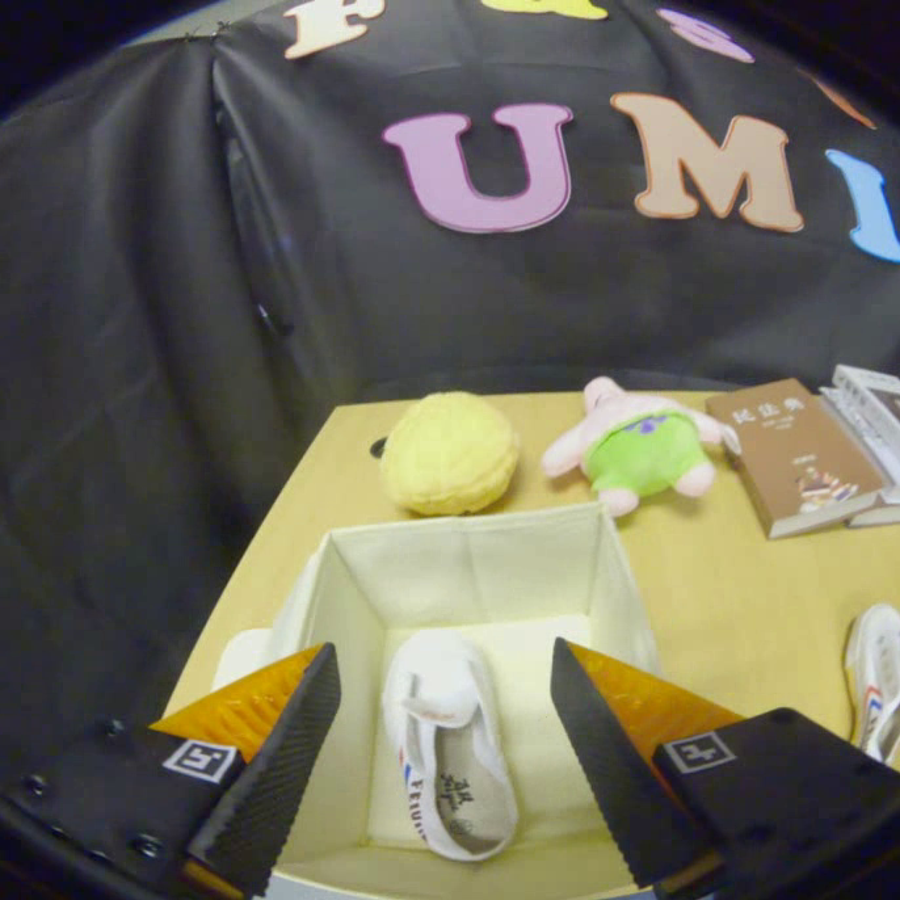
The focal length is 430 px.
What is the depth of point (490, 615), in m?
0.352
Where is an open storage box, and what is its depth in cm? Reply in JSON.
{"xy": [610, 579], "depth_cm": 25.9}
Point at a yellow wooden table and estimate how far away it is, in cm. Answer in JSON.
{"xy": [757, 591], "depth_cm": 34.4}
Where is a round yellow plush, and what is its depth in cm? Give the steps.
Pixel: (449, 453)
Opposite edges: (379, 457), (519, 450)
Span in the image = sqrt((519 - 379)**2 + (457 - 450)**2) = 140 px
Real span ~ 16.1 cm
Depth = focal length * real span / span in the image = 430 * 16.1 / 140 = 49.5 cm
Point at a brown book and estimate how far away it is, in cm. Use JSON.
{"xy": [799, 455], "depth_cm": 40.8}
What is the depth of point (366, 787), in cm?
25.0
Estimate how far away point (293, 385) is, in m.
0.846
